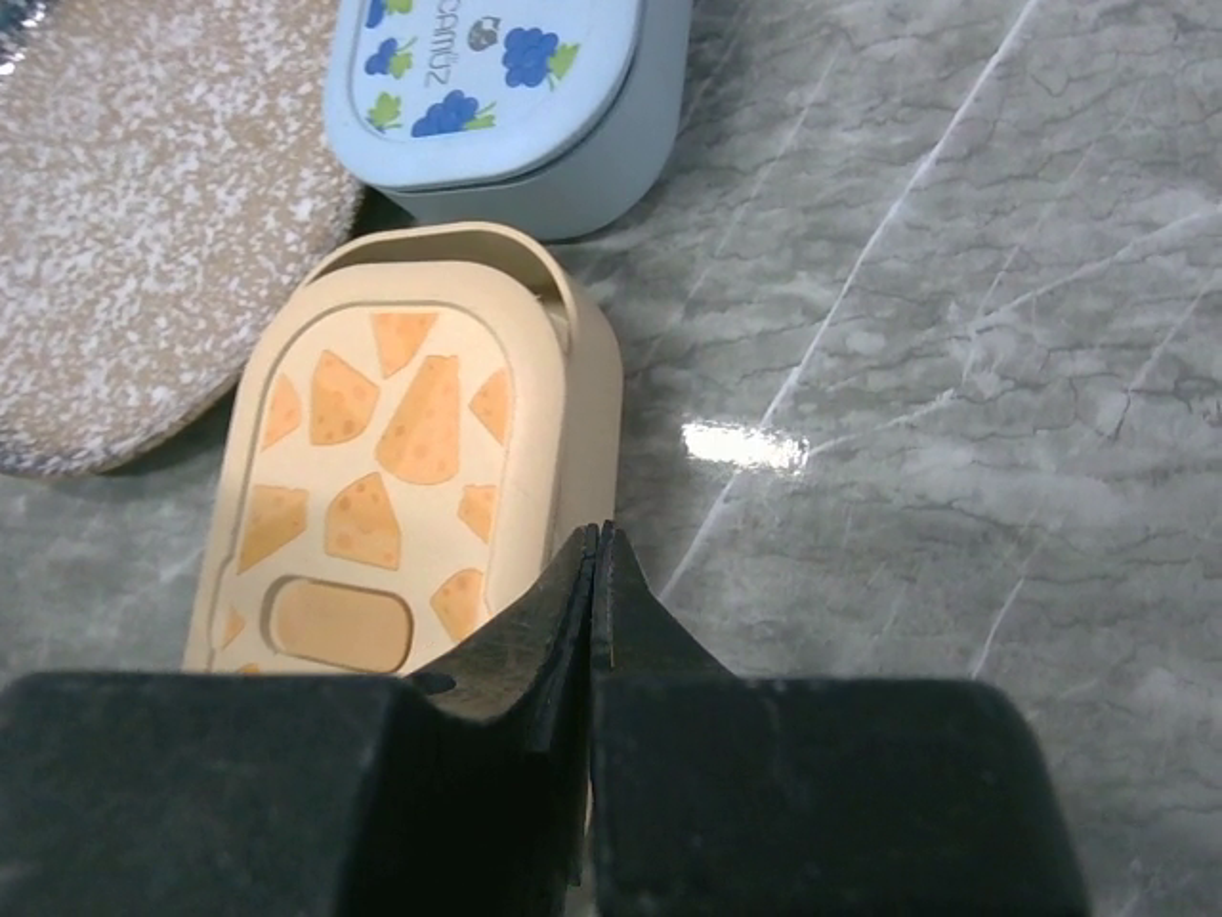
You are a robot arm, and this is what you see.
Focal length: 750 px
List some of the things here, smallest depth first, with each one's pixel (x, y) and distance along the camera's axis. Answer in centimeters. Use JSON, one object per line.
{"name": "beige plastic box", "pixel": [422, 423], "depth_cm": 18.4}
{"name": "blue plastic box", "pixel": [547, 119], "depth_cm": 19.2}
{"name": "brown speckled plate", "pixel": [168, 176], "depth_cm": 31.0}

